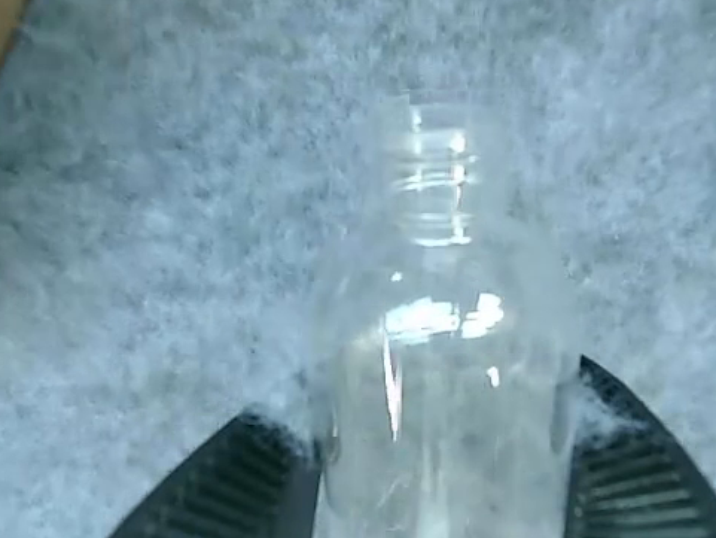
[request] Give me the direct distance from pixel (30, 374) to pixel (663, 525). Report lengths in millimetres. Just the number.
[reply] 143
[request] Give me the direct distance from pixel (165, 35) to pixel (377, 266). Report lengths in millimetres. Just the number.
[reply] 61
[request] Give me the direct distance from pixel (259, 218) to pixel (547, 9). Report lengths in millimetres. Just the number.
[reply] 71
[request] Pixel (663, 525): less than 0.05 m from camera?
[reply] no
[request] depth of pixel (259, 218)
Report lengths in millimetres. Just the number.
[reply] 146
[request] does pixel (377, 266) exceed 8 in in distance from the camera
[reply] no
